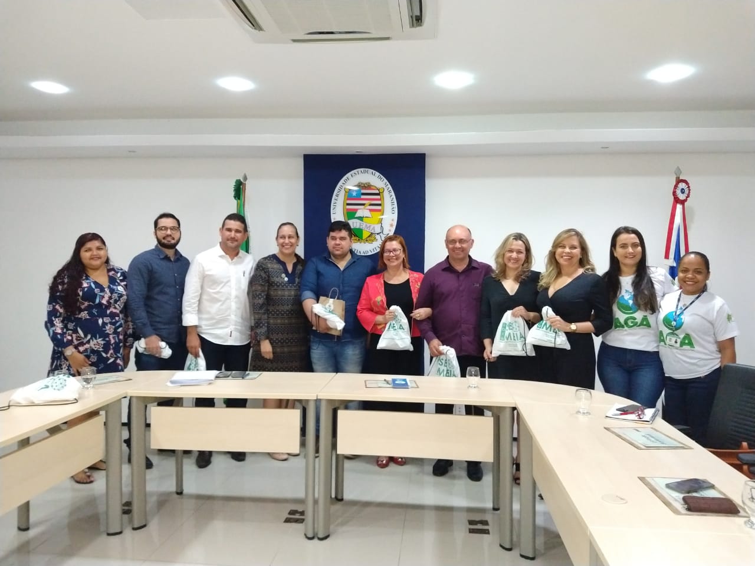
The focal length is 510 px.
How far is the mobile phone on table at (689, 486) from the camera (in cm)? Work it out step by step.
Edges: (668, 489), (711, 482)
True size ≈ 12.6 cm
Size in the image = sqrt((711 - 668)^2 + (489 - 482)^2) = 44 px
Depth = focal length * true size / size in the image = 510 * 12.6 / 44 = 146.0 cm
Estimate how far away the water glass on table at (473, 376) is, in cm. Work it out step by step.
Edges: (473, 366), (472, 388)
True size ≈ 11.4 cm
Size in the image = sqrt((473 - 472)^2 + (388 - 366)^2) = 22 px
Depth = focal length * true size / size in the image = 510 * 11.4 / 22 = 264.3 cm
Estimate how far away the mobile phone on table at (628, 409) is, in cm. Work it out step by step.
Edges: (617, 411), (642, 406)
True size ≈ 11.2 cm
Size in the image = sqrt((642 - 617)^2 + (411 - 406)^2) = 25 px
Depth = focal length * true size / size in the image = 510 * 11.2 / 25 = 228.5 cm
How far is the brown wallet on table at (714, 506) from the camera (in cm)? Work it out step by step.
Edges: (683, 503), (737, 507)
True size ≈ 14.4 cm
Size in the image = sqrt((737 - 683)^2 + (507 - 503)^2) = 54 px
Depth = focal length * true size / size in the image = 510 * 14.4 / 54 = 136.0 cm
